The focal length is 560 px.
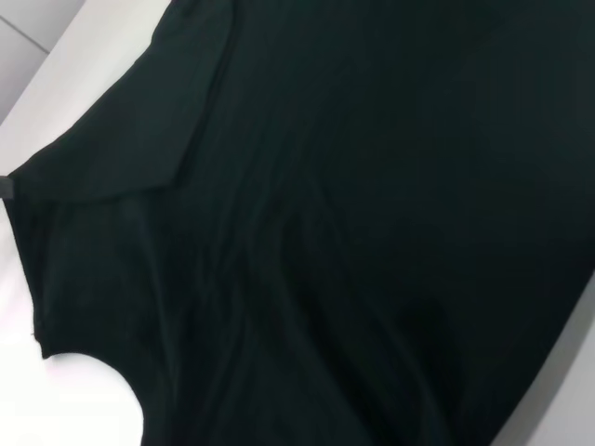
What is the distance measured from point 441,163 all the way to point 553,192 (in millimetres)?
56

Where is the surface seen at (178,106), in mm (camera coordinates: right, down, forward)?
(-99, -94, 450)

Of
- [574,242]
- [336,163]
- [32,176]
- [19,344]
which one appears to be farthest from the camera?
[32,176]

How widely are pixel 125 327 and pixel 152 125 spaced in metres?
0.171

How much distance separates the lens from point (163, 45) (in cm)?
51.8

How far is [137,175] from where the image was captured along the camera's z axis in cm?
44.1

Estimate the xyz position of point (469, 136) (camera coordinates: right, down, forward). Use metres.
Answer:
(0.082, -0.044, 0.281)

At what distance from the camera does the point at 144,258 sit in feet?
1.284

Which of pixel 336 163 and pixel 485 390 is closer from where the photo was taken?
pixel 485 390

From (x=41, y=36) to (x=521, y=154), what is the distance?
74.6cm

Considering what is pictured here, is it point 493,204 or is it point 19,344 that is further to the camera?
point 19,344

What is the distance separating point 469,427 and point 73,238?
0.347 metres

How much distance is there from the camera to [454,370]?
0.802 ft

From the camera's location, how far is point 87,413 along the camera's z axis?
364 millimetres

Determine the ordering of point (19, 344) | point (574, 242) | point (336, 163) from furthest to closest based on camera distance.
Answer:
point (19, 344), point (336, 163), point (574, 242)

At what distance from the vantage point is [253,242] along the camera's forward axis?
0.335 m

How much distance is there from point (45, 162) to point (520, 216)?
17.45 inches

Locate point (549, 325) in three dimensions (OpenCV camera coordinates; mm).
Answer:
(103, 42, 237)

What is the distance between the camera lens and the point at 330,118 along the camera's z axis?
1.110ft

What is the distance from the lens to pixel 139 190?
1.405 feet

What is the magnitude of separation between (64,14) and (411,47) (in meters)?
0.654

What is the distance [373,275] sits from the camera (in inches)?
10.95

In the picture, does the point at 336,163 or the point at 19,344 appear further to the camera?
the point at 19,344
